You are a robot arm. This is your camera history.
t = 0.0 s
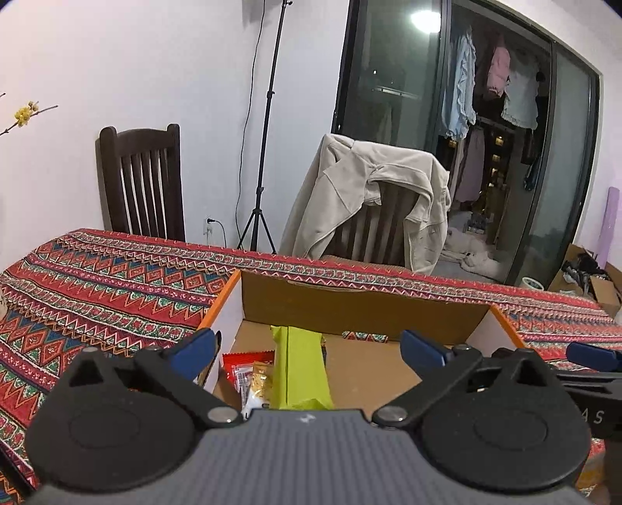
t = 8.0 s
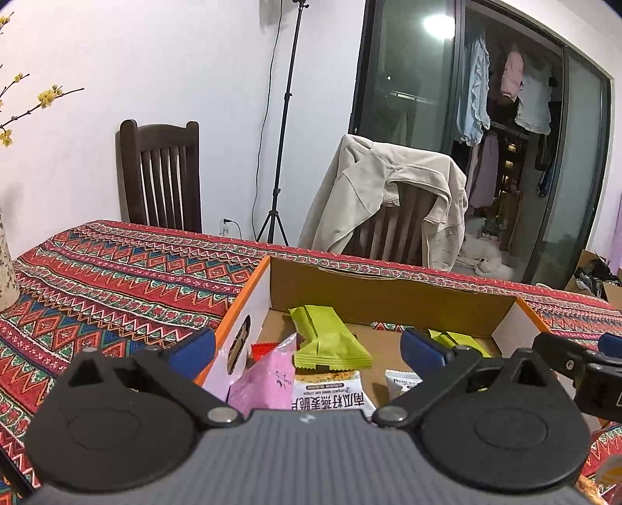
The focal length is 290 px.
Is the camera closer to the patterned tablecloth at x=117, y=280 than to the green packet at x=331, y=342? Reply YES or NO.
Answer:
NO
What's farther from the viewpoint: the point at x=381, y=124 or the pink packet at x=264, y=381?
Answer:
the point at x=381, y=124
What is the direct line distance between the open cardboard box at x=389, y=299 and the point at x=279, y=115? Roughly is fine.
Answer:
roughly 1448 mm
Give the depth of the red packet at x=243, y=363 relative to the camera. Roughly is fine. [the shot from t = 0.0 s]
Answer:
roughly 257 mm
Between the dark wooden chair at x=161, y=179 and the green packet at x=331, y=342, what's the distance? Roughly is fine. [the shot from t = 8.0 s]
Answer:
roughly 783 mm
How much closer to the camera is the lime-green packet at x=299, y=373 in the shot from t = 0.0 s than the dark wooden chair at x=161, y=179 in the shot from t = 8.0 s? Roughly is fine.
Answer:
575 mm
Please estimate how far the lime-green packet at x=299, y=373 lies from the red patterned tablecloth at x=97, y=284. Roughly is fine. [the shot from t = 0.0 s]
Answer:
roughly 356 mm
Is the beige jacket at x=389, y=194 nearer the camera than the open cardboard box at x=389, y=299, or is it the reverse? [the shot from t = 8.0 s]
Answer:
the open cardboard box
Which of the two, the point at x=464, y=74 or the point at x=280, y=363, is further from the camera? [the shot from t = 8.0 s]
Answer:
the point at x=464, y=74
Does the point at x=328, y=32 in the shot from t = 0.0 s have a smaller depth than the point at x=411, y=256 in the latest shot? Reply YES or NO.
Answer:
NO
